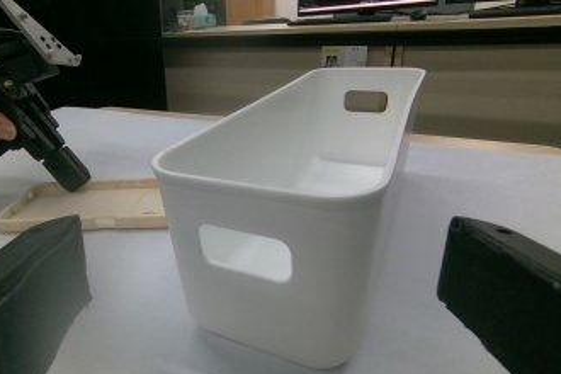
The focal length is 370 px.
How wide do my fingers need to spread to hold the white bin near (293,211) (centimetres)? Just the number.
9.4
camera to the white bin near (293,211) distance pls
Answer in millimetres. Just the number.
130
